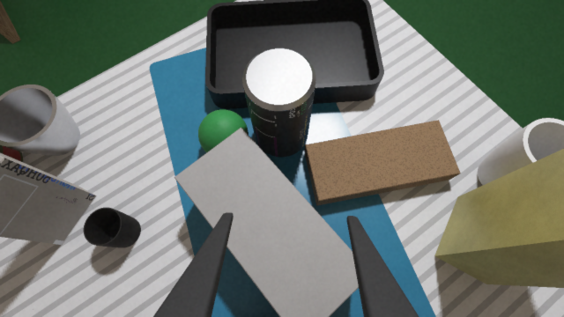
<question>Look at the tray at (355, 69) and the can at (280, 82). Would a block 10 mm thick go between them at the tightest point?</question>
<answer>No</answer>
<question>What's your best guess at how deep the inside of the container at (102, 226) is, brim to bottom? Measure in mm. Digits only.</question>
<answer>44</answer>
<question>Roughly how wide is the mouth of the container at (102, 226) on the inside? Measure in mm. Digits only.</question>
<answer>35</answer>
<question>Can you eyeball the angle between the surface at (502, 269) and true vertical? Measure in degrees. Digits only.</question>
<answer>0</answer>
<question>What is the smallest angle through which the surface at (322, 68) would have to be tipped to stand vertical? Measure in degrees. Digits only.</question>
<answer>90</answer>
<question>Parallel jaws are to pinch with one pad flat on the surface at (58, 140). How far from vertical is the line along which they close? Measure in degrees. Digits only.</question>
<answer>78</answer>
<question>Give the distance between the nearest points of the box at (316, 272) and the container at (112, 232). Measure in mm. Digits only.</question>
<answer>68</answer>
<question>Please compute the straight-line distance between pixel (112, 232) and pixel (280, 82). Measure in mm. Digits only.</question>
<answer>252</answer>
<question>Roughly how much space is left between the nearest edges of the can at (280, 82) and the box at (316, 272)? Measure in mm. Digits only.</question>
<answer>15</answer>
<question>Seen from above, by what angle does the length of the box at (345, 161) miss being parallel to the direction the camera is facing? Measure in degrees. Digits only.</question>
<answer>82</answer>
